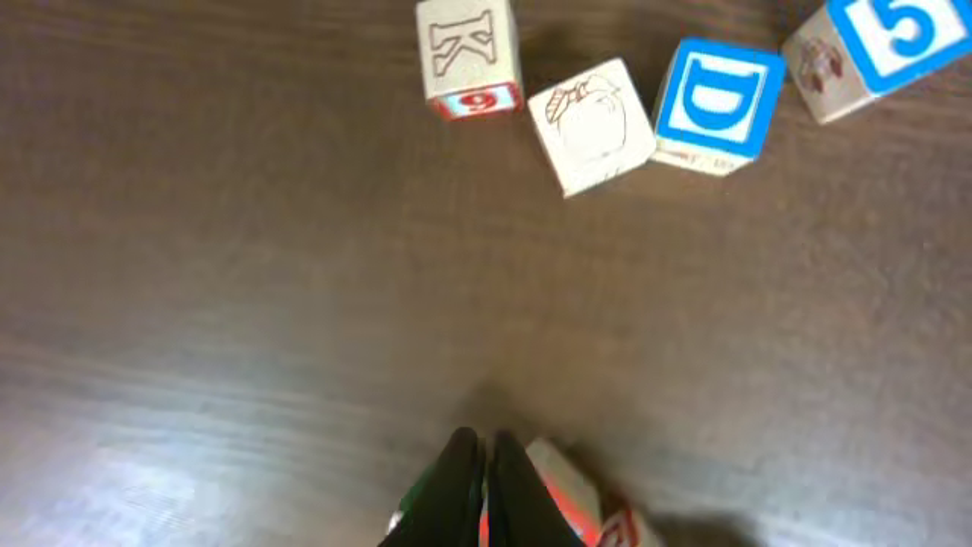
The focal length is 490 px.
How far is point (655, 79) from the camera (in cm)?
17.5
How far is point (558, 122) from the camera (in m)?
0.15
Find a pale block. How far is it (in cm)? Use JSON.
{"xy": [588, 114], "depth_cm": 14.9}
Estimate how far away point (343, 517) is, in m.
0.20
